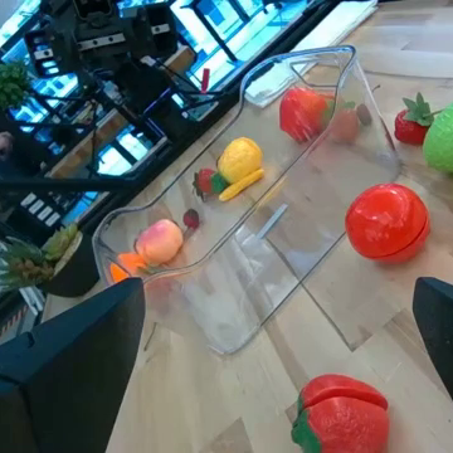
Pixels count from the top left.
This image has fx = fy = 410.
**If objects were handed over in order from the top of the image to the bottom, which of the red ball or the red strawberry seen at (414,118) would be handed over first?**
The red strawberry

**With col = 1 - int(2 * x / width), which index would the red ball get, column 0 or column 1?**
Column 0

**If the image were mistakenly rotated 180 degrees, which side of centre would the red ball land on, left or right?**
Left

